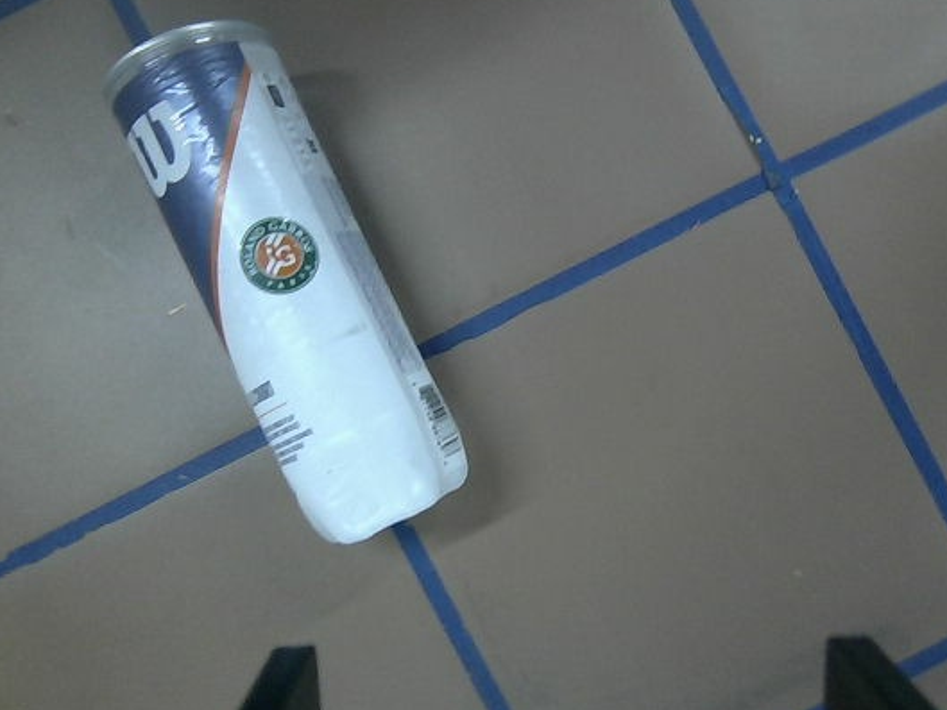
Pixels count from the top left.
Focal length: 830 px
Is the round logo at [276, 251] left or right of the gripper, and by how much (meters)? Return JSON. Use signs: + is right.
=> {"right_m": -0.102}
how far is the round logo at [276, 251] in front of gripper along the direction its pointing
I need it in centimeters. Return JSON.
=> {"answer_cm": 17.2}
